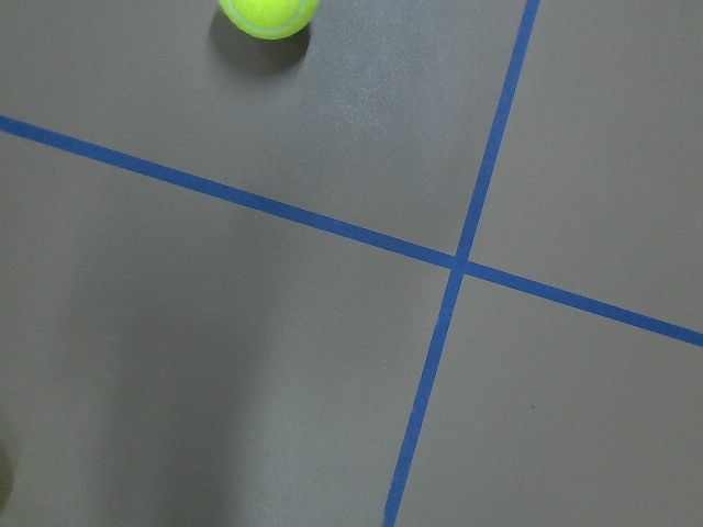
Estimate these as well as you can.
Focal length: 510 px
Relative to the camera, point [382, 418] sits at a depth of 14 inches.
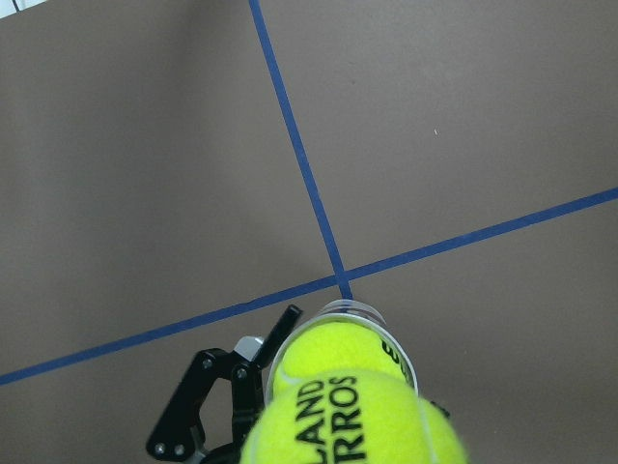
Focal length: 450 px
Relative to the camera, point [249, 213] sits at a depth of 18 inches.
